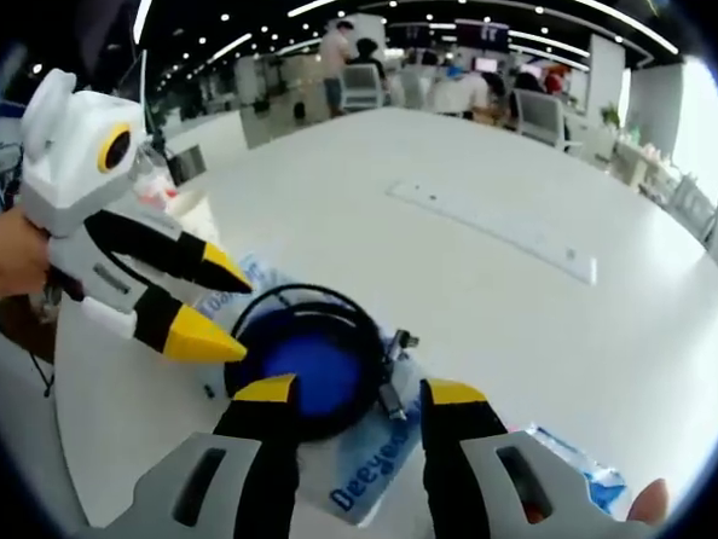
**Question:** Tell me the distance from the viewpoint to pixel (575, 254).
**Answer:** I'd say 0.233 m.

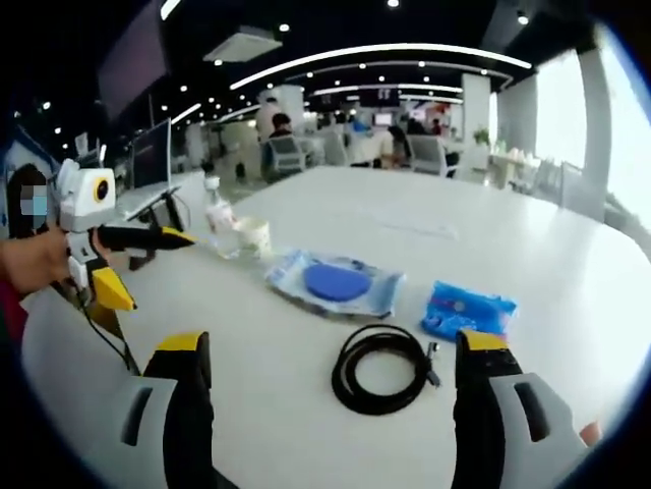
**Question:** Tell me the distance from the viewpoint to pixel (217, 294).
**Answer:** I'd say 0.343 m.

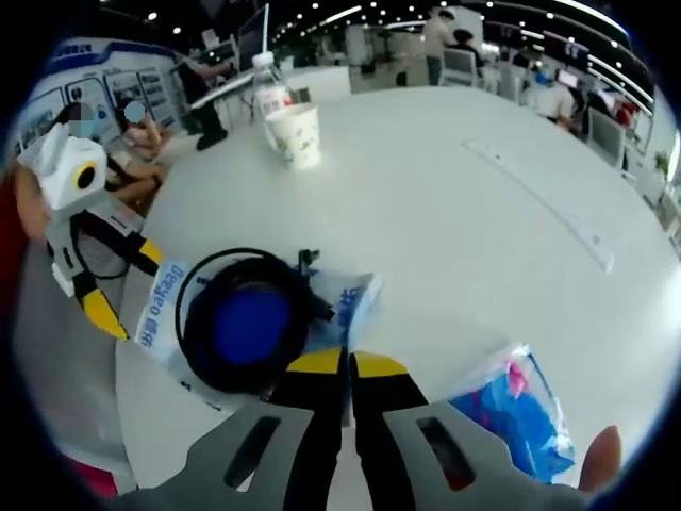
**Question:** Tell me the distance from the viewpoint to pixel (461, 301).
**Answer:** I'd say 0.149 m.

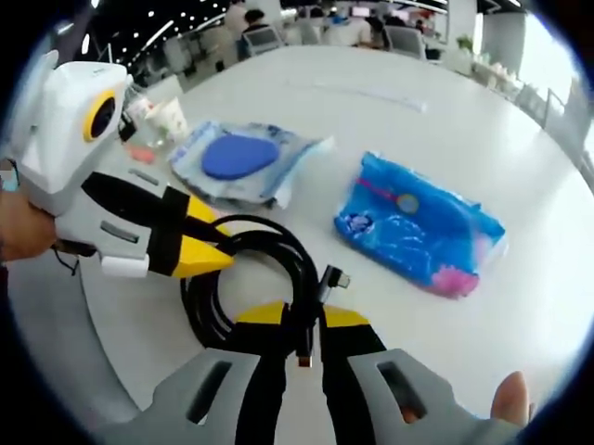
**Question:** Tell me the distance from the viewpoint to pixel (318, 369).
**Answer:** I'd say 0.104 m.

